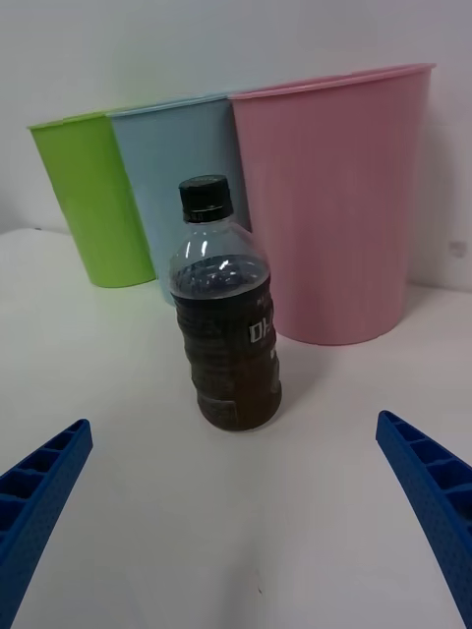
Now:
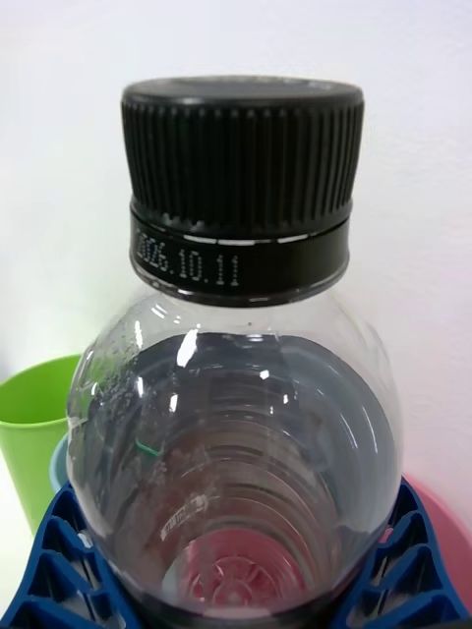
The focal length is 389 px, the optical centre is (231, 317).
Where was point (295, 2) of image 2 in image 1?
out of view
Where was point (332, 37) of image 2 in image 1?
out of view
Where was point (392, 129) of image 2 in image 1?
out of view
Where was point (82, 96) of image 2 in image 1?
out of view
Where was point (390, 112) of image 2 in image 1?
out of view
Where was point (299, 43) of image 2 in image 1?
out of view
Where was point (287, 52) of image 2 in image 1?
out of view
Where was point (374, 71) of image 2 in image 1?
out of view
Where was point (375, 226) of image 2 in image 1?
out of view
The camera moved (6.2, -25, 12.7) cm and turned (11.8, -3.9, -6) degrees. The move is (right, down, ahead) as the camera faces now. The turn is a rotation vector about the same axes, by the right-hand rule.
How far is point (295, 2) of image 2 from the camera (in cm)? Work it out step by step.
Match in image 1: out of view, so can't triangulate
Depth by eye ≈ 22.8 cm
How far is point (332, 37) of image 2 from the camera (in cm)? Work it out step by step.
Match in image 1: out of view, so can't triangulate
Depth by eye ≈ 22.1 cm
